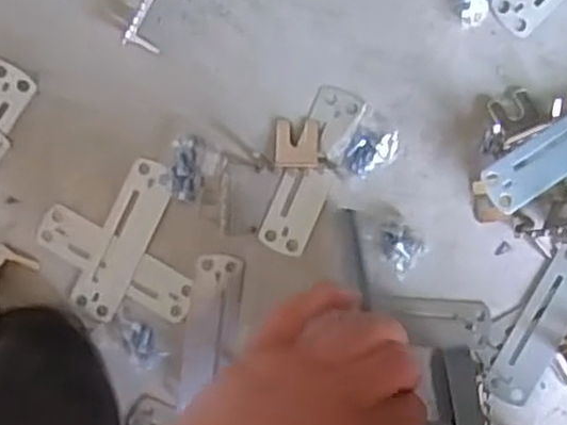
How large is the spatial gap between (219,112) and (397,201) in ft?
0.362

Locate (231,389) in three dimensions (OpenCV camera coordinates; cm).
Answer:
(-2.0, 7.6, 34.6)

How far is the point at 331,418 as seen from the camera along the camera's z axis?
0.343 metres

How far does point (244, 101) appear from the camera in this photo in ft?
1.505

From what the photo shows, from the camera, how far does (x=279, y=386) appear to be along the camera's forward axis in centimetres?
34.4

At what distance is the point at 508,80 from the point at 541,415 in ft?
0.627

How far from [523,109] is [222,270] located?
0.624 feet

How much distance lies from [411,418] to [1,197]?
10.60 inches

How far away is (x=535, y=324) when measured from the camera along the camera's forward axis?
42.6cm

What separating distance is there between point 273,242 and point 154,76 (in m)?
0.112

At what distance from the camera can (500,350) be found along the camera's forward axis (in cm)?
43.0

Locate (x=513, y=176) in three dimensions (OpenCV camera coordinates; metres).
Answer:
(0.122, -0.020, 0.406)

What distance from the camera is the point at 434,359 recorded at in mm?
422

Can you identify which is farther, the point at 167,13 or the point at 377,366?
the point at 167,13

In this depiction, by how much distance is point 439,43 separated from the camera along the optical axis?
433mm

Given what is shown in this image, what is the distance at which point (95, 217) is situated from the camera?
0.481m

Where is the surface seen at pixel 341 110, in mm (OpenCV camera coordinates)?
(35, -56, 448)

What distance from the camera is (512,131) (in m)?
0.419

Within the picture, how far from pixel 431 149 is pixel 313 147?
0.065m
